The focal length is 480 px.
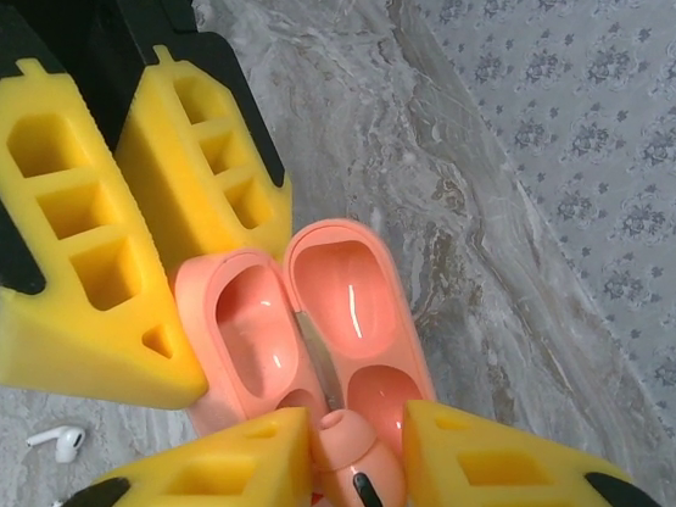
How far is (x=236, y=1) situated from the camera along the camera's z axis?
566 millimetres

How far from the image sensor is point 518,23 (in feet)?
2.008

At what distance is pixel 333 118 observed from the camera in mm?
547

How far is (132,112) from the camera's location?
0.105 metres

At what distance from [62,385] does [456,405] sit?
41.7 cm

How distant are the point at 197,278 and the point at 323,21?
0.612m

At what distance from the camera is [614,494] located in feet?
0.190

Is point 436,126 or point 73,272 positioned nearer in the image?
point 73,272

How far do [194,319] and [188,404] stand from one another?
0.018m

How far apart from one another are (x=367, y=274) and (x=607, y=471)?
53 millimetres

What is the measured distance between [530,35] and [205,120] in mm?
620

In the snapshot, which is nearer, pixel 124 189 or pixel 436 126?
pixel 124 189

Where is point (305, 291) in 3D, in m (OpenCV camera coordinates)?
(-0.007, 0.008, 0.097)

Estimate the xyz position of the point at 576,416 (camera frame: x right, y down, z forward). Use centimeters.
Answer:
(25.6, 17.4, 50.3)

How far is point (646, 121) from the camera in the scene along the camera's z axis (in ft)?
1.685

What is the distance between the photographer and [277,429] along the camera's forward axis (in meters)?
0.080

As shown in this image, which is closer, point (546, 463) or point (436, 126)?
point (546, 463)

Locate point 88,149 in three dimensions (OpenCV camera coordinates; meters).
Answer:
(-0.044, -0.018, 0.084)

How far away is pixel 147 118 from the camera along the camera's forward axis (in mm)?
102

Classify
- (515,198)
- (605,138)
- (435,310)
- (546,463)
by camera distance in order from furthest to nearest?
(515,198) → (605,138) → (435,310) → (546,463)

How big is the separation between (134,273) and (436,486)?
0.062 m

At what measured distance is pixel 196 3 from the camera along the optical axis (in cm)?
54.0

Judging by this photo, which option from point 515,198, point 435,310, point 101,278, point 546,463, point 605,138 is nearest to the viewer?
point 546,463
